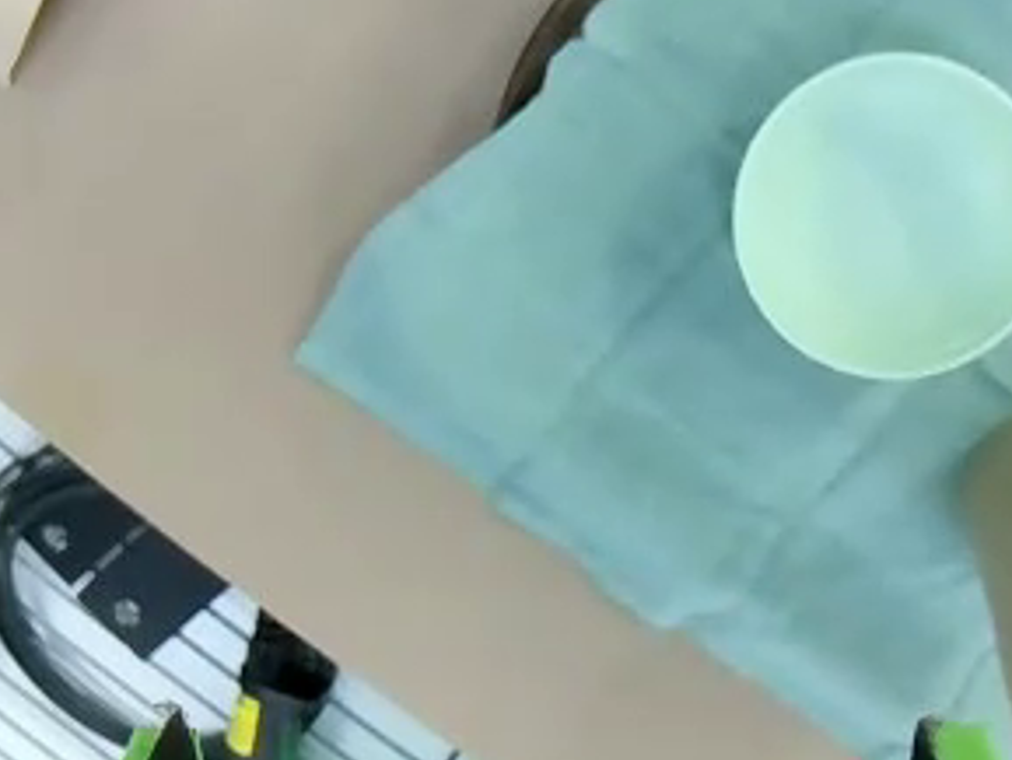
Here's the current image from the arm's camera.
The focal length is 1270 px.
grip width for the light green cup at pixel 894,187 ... 0.113 m
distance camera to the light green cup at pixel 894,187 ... 0.425 m
